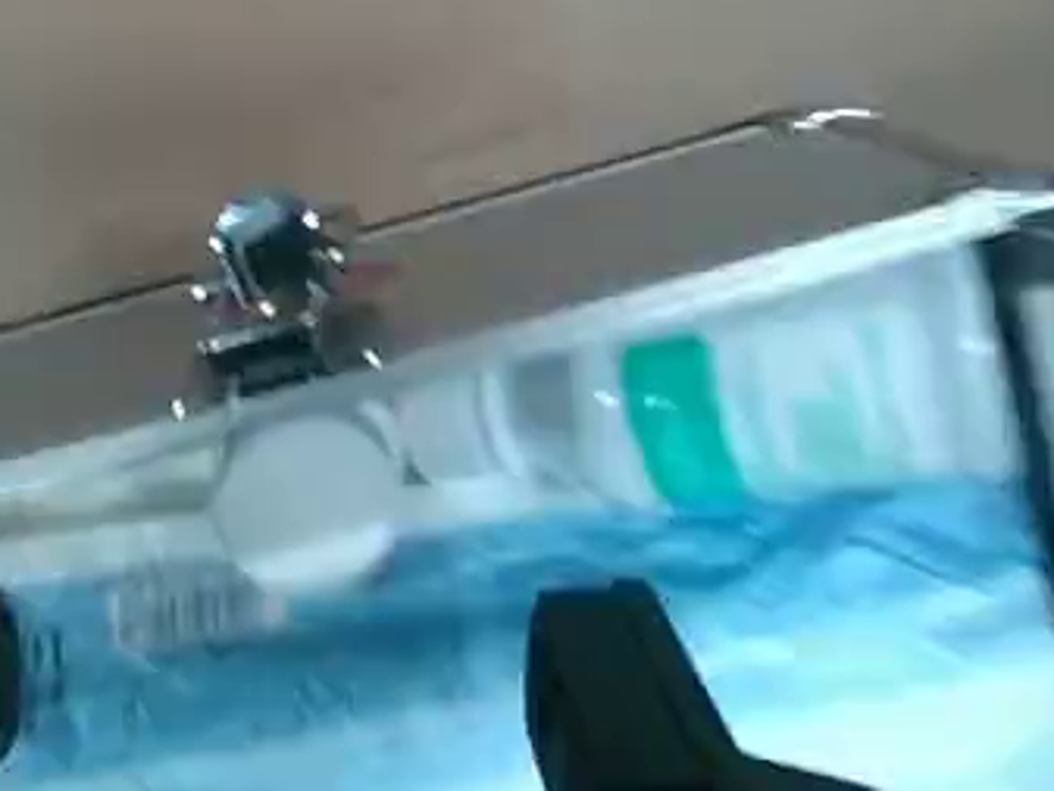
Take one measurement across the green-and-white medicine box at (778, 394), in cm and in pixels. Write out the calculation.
Physical size: about 6.4 cm
Opposite edges: (578, 424), (1002, 361)
Size in pixels = sqrt((1002 - 578)^2 + (424 - 361)^2) = 429 px
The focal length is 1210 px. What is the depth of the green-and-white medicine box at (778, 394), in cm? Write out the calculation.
Distance from the camera = focal length * physical size / size in pixels = 1210 * 6.4 / 429 = 18.1 cm
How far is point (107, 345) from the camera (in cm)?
25.2
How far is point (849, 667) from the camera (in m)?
0.195
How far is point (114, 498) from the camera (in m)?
0.218
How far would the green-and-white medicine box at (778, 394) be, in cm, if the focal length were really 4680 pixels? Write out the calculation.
Distance from the camera = focal length * physical size / size in pixels = 4680 * 6.4 / 429 = 69.8 cm
